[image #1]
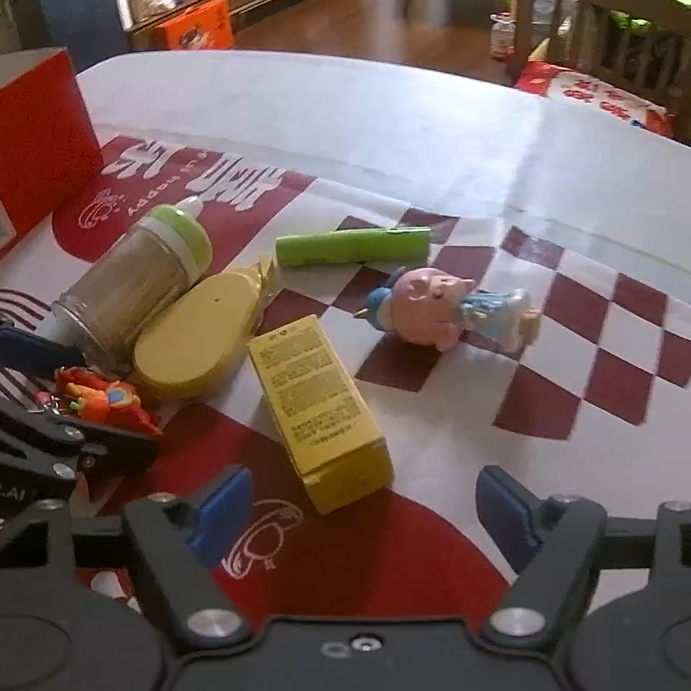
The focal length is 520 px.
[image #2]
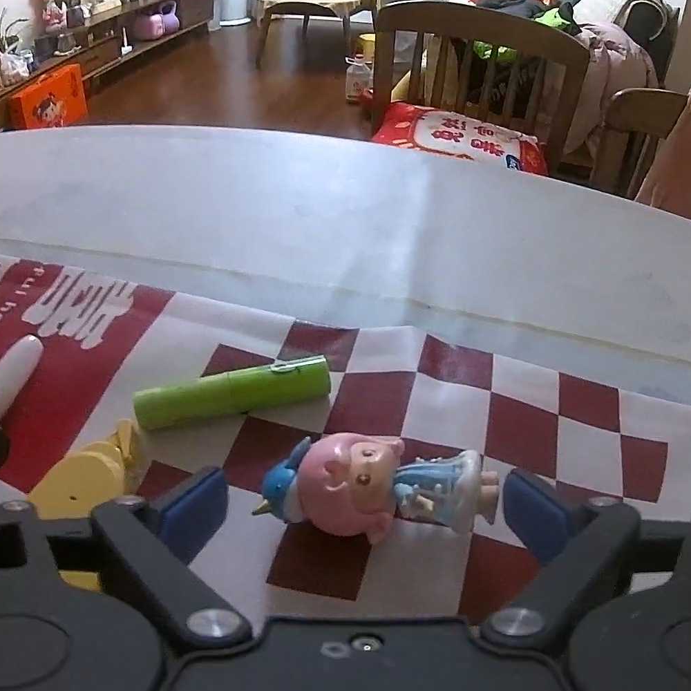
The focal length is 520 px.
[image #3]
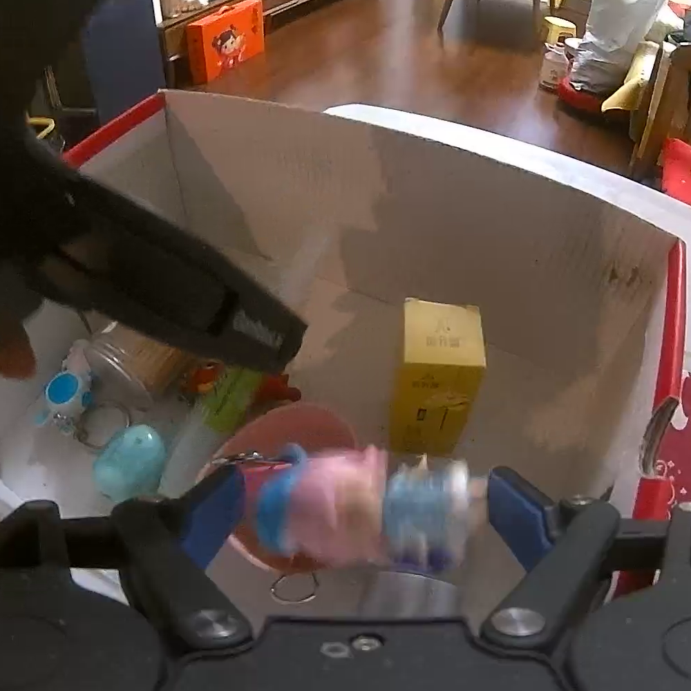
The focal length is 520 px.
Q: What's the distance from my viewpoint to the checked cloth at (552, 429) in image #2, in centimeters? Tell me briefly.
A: Depth: 20.5 centimeters.
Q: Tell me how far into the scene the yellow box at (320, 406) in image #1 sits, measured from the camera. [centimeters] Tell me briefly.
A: Approximately 17.3 centimeters.
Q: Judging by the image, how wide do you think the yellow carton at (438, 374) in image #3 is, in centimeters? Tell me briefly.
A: Around 3.3 centimeters across.
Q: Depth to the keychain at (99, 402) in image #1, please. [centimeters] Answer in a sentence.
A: It's 19.0 centimeters away.
